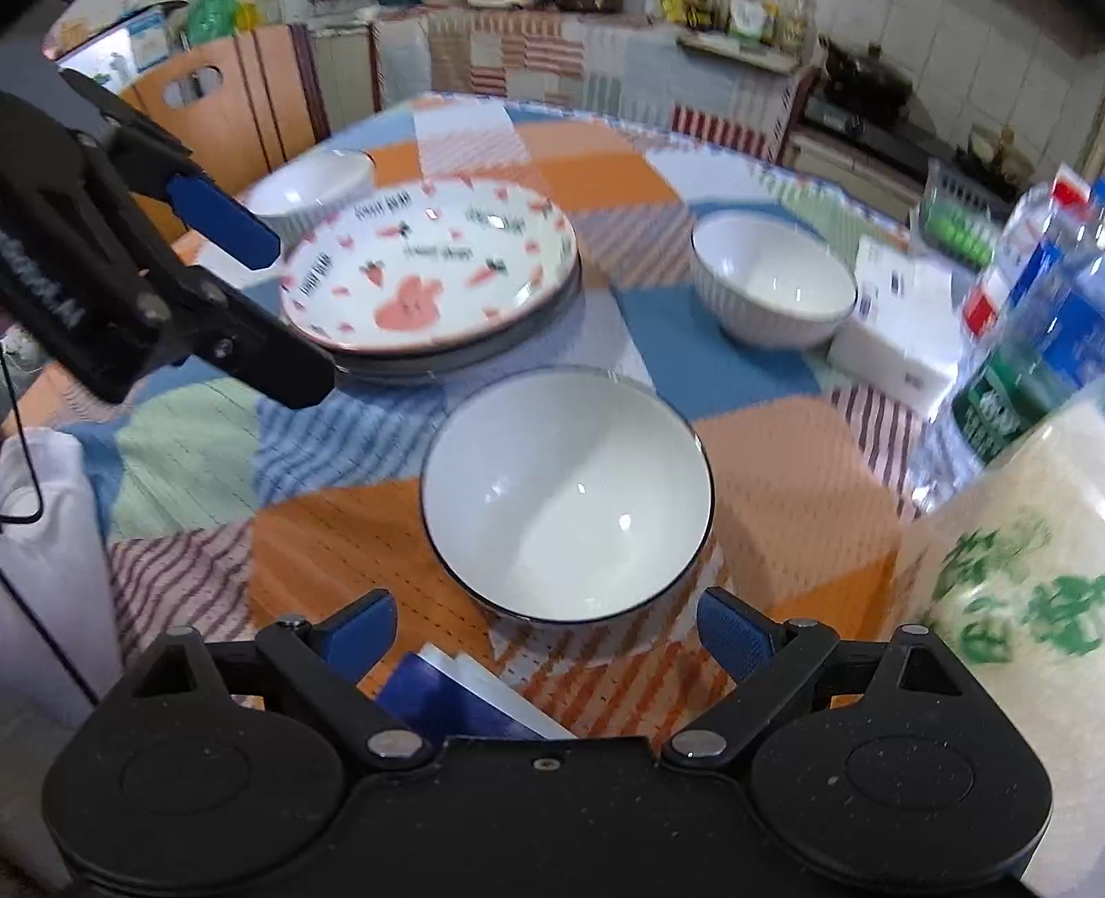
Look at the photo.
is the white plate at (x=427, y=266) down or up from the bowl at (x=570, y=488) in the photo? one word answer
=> Up.
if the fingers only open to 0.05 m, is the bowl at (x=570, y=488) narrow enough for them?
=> Nope.
